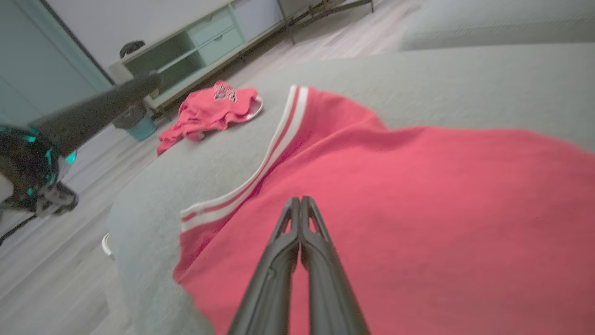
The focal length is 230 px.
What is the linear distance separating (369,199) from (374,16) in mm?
2279

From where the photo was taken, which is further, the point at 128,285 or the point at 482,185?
the point at 128,285

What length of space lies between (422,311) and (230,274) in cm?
10.4

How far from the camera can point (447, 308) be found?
0.082 metres

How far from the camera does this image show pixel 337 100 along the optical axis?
18.0cm

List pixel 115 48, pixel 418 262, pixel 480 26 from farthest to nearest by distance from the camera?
pixel 115 48 → pixel 480 26 → pixel 418 262

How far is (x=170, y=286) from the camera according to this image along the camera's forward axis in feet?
0.650

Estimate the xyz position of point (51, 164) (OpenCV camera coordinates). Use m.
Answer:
(-0.146, -0.013, 0.129)

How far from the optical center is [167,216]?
26.4cm

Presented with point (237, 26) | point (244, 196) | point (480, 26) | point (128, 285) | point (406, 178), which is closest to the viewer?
point (406, 178)

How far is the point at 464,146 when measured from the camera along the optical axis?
0.390 feet

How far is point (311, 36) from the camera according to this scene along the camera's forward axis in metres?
2.043

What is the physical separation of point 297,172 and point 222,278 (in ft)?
0.270

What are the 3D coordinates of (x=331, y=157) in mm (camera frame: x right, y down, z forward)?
(23, -19, 151)

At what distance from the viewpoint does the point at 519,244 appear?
0.080 meters

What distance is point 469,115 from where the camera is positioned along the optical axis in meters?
0.174

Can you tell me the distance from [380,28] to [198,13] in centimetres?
153.0

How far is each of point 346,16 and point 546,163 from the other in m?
2.630

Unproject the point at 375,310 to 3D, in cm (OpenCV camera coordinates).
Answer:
(3.2, 5.1, 9.3)

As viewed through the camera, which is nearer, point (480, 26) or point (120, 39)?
point (480, 26)

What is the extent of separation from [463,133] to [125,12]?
2375 mm

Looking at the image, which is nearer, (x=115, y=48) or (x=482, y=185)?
(x=482, y=185)

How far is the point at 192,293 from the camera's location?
15.2 cm
